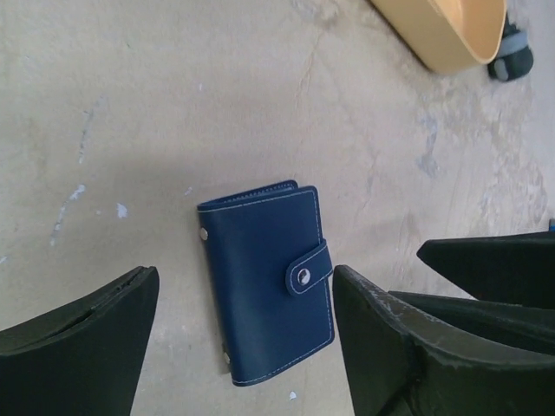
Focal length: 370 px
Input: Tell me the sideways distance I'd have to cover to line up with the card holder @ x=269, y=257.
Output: 11 millimetres right
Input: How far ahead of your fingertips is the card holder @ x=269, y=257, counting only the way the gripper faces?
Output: 41 millimetres
